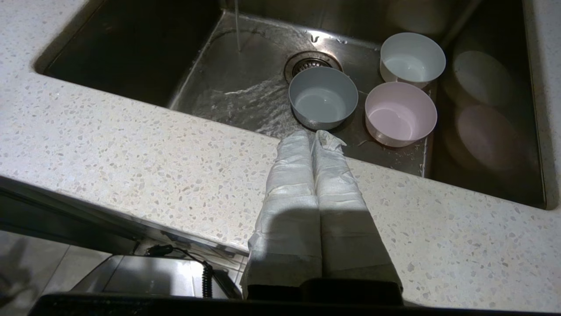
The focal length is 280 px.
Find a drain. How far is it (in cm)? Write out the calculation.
Position in the image: (307, 59)
Endpoints: (284, 70), (334, 58)
Apparent span = √((334 − 284)² + (70 − 58)²) = 51 px
Physical span ≈ 11.0 cm
Distance from the camera = focal length × physical span ÷ apparent span = 280 × 11.0 ÷ 51 = 60.4 cm
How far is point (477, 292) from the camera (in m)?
0.202
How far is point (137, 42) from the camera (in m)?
0.408
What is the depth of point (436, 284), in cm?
20.3
